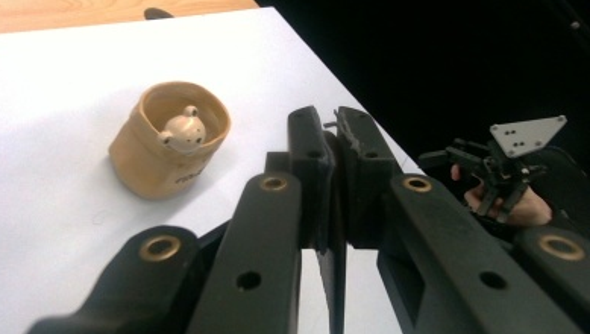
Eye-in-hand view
**Compute the depth of pixel (295, 251) in camera coordinates. No need to be exact. Reply in plain English.**
Estimated at 0.06 m.

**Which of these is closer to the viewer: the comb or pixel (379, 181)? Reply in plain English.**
I can't answer that: there isn't a comb in the photo.

